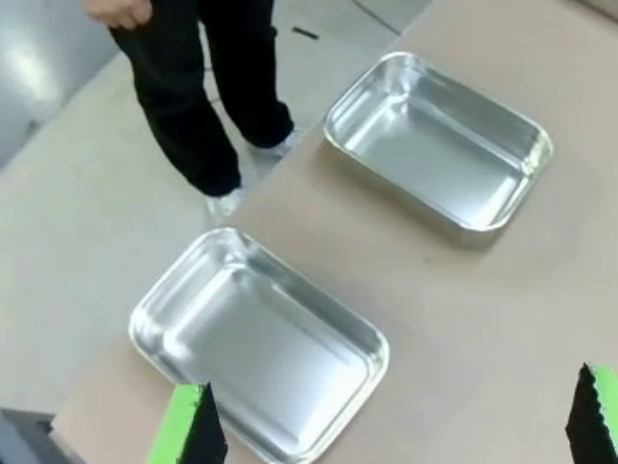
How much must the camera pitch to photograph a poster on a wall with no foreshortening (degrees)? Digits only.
64
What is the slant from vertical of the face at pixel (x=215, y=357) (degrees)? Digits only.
89
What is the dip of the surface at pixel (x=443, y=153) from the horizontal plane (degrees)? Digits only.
1
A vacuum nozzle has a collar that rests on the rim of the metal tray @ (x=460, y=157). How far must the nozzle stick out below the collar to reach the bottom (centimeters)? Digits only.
5.1
